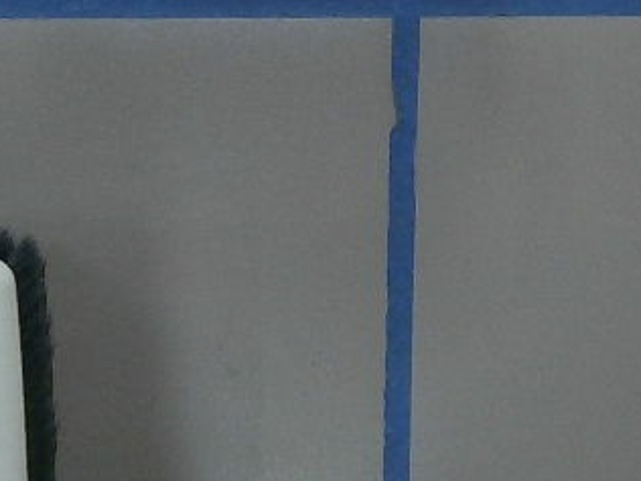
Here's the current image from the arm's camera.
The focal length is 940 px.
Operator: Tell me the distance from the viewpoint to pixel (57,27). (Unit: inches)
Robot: 13.5 in
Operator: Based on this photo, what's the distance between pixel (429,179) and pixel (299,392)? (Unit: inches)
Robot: 3.7 in
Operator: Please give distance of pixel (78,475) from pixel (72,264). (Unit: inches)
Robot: 3.2 in
